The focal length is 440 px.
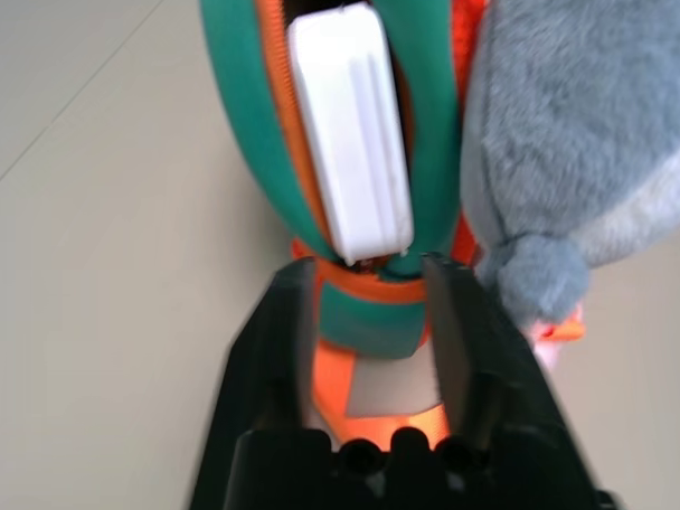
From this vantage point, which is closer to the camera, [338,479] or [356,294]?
[338,479]

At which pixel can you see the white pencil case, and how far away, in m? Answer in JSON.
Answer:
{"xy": [348, 128], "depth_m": 0.141}

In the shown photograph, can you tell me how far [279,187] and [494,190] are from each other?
0.074m

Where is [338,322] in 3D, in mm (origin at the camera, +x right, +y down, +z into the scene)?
(-1, 34, 220)

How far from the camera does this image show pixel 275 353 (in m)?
0.084

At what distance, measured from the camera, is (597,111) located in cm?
10.8

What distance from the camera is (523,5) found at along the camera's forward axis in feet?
0.391

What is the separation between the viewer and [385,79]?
135 mm

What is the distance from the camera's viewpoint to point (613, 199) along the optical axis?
4.21 inches

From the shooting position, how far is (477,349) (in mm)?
83

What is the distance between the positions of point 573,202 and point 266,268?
0.778 feet

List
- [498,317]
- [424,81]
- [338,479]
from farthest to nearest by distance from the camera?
[424,81]
[498,317]
[338,479]

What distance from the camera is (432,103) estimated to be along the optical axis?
140 millimetres

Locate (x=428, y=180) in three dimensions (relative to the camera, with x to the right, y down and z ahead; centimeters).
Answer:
(3.1, -2.6, 15.5)

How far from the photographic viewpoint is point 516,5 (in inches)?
4.74

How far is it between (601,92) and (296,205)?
0.098 meters

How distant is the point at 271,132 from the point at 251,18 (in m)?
0.034

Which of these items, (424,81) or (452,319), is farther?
(424,81)
